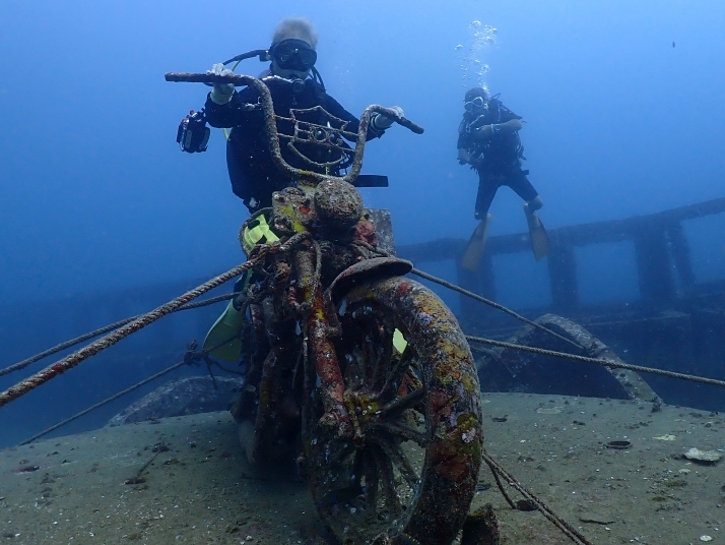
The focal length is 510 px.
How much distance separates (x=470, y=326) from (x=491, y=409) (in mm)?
5002

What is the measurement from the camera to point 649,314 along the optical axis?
9116 mm

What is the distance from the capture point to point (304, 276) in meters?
2.64

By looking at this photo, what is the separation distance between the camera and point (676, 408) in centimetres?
494

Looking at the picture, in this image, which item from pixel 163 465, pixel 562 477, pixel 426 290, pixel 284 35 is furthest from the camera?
pixel 284 35

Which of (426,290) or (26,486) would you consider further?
(26,486)

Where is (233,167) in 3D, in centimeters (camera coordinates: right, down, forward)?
(-112, -92, 458)

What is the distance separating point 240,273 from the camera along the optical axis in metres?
2.51

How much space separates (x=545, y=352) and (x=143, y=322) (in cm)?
210

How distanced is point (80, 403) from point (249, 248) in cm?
1516

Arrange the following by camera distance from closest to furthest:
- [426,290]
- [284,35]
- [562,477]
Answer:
[426,290]
[562,477]
[284,35]

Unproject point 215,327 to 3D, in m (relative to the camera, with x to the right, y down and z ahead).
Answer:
(-1.16, 0.44, 4.17)

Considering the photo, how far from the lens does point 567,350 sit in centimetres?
637

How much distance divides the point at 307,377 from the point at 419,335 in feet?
2.75

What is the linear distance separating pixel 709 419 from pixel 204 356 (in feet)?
14.9

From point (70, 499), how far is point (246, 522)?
141 centimetres

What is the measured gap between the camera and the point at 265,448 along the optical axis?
3.14m

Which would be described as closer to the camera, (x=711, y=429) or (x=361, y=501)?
(x=361, y=501)

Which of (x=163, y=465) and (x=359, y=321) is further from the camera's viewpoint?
(x=163, y=465)

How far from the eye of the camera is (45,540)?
287cm

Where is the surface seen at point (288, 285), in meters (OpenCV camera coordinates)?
(-0.38, 0.07, 2.73)

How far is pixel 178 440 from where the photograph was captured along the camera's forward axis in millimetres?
4639

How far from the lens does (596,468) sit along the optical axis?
3344mm
